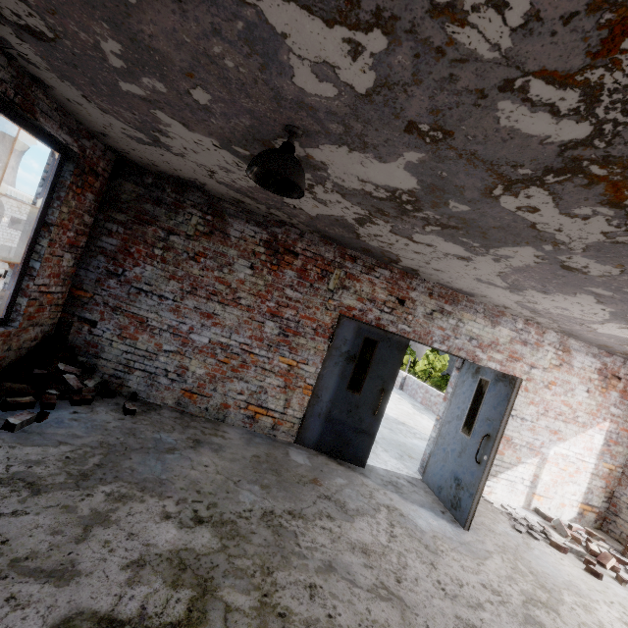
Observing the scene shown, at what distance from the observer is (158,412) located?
14.5 ft

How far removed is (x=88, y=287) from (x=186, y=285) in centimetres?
134

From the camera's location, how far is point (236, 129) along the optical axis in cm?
244

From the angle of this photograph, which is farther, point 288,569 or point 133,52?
point 288,569

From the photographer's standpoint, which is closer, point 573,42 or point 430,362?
point 573,42

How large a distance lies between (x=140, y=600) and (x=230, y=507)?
1.12 metres

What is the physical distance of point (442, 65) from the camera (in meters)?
1.30

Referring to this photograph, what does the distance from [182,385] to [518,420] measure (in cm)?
575

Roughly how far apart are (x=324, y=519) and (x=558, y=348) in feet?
16.7

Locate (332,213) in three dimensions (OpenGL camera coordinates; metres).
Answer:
(0.21, 1.15, -3.59)

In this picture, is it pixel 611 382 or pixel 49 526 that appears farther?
pixel 611 382

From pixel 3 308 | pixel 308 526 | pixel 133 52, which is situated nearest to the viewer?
pixel 133 52

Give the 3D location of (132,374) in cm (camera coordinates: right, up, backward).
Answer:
(-266, -89, -462)

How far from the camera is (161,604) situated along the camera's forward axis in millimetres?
1982

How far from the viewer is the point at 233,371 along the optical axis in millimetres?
4824

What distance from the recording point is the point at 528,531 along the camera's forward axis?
15.6 feet

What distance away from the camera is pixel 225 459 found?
3.85 m

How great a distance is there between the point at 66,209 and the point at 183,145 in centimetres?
189

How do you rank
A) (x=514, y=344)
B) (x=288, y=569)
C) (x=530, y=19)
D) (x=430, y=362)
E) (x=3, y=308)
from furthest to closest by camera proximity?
(x=430, y=362), (x=514, y=344), (x=3, y=308), (x=288, y=569), (x=530, y=19)

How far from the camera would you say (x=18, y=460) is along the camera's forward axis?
2.71m

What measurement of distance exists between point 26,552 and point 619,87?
3.87m

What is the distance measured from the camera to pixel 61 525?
2270 mm

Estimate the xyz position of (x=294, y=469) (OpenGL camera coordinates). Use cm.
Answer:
(-26, -208, -421)
